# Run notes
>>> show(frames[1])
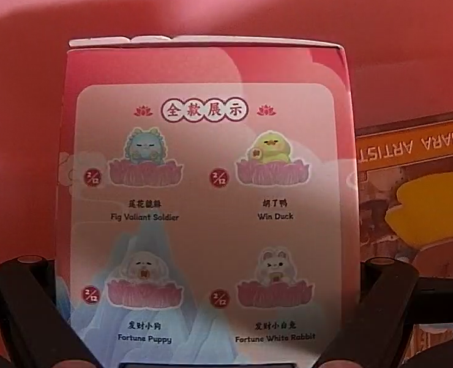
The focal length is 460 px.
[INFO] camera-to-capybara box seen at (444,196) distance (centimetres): 14.8
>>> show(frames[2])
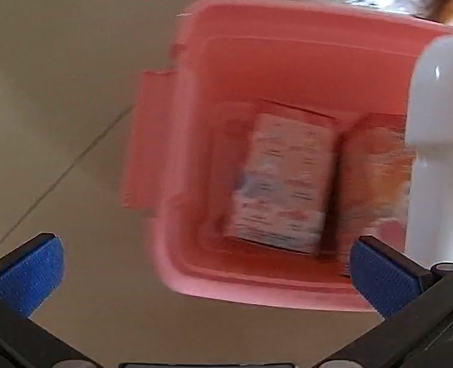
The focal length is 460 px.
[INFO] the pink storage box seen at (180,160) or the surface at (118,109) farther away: surface at (118,109)
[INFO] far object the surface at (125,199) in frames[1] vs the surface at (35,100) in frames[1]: surface at (35,100) in frames[1]
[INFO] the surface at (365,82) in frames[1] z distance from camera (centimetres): 20.8
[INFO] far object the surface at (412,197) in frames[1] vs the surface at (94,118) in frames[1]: surface at (412,197) in frames[1]
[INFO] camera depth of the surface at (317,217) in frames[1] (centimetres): 9.9
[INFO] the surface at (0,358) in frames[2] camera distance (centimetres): 6.4
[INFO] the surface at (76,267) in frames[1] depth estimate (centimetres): 9.7
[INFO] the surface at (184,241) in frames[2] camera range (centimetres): 30.1
